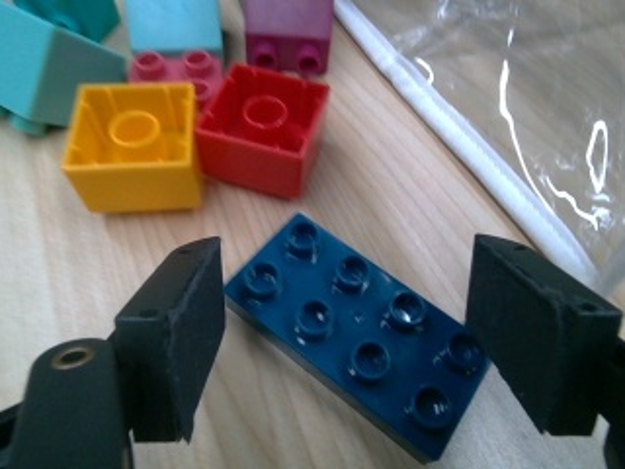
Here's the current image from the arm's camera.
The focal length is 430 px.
Which has the larger depth value, the point at (387, 188) or the dark blue flat brick at (358, 333)?

the point at (387, 188)

Looking at this photo, what's the depth of the point at (358, 428)?

I'd estimate 10.1 centimeters.

How much distance separates the camera from the point at (192, 307)?

Depth: 6.9 centimeters.

